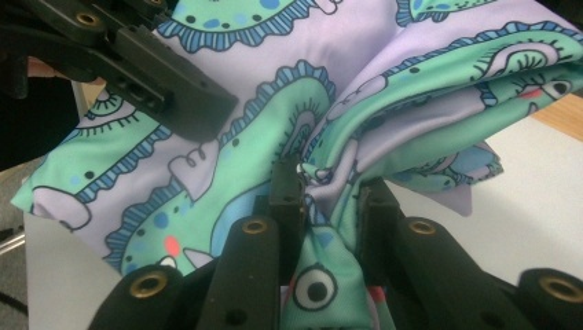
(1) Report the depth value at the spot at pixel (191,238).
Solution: 8.5 centimeters.
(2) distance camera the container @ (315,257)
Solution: The camera can't see the container from here.
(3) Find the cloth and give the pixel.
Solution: (428,83)
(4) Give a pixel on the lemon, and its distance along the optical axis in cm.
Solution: I can't spot any lemon.
